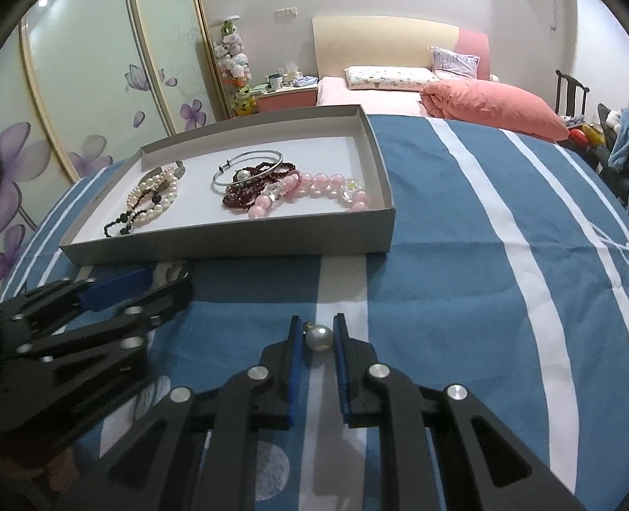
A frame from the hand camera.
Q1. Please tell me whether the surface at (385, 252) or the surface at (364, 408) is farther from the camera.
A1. The surface at (385, 252)

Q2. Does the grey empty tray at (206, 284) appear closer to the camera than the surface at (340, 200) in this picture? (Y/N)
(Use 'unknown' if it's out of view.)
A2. unknown

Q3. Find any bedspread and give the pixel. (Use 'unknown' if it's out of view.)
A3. (465, 248)

